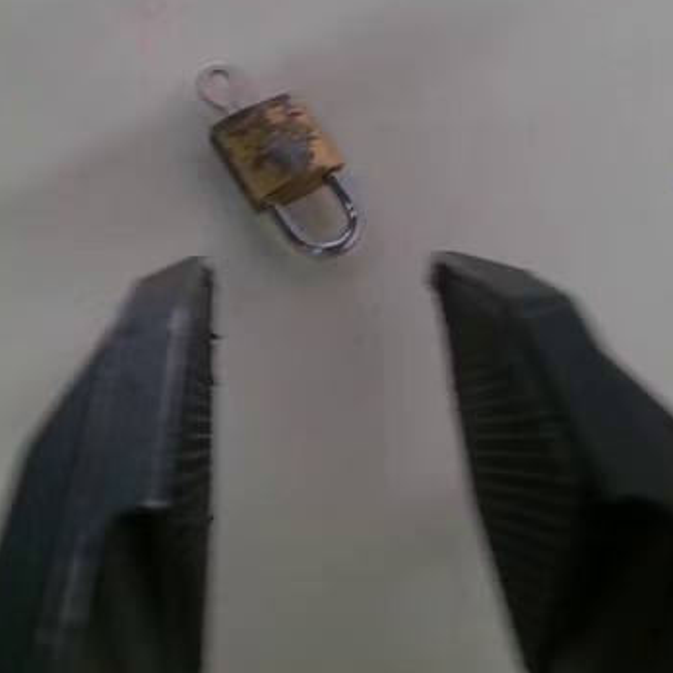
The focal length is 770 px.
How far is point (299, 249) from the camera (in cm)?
16.2
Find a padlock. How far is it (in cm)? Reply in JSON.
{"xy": [270, 144], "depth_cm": 16.3}
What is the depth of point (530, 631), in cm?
7.1
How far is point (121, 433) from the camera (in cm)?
6.6
